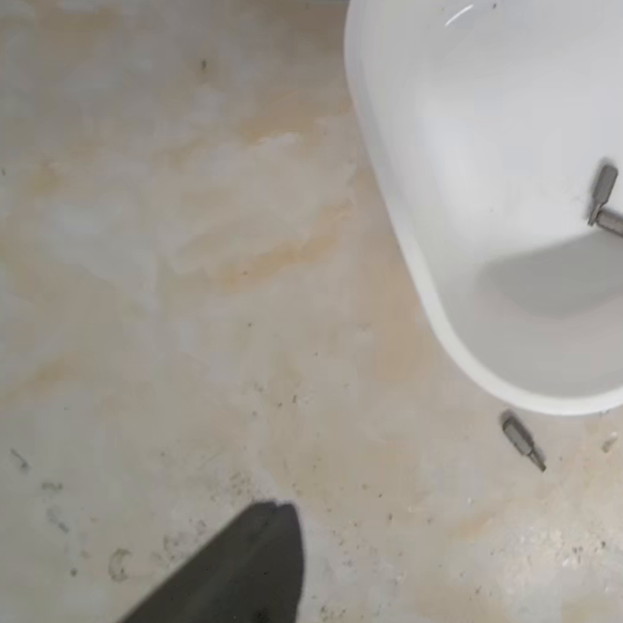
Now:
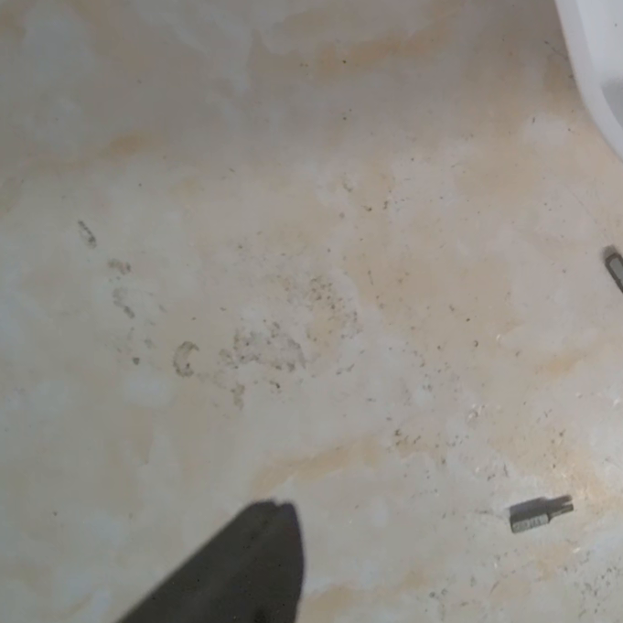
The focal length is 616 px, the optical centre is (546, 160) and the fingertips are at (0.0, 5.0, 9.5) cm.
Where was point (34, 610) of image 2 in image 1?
out of view
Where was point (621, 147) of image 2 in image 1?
[467, 367]
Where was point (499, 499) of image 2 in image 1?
out of view
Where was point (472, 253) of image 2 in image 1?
[379, 433]
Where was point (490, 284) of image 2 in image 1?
[398, 459]
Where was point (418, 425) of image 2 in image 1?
[342, 600]
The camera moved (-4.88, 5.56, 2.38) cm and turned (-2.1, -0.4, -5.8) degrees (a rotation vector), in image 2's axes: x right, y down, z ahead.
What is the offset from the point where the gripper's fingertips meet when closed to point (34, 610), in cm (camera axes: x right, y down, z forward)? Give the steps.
Same point in image 1: out of view, so can't triangulate
Depth ≈ 22.6 cm
Right of the camera ≈ -19.0 cm
Down from the camera ≈ 15.5 cm
Offset = (right, down, depth) - fingertips = (-19.0, 15.5, 22.6) - (0.0, 5.0, 9.5) = (-19.0, 10.5, 13.1) cm
Between the fingers? no
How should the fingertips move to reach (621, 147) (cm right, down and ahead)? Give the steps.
Same point in image 1: (467, 367)
Lens distortion: small, but non-square pixels can throw off triangulation
Depth ≈ 17.3 cm
Right of the camera = (x - centre x) · depth / focal length = (621 - 546) · 17.3 / 616 = 2.1 cm
Down from the camera = (y - centre y) · depth / focal length = (147 - 160) · 17.3 / 616 = -0.4 cm
Offset = (right, down, depth) - fingertips = (2.1, -0.4, 17.3) - (0.0, 5.0, 9.5) = (2.1, -5.4, 7.8) cm
Between the fingers? no
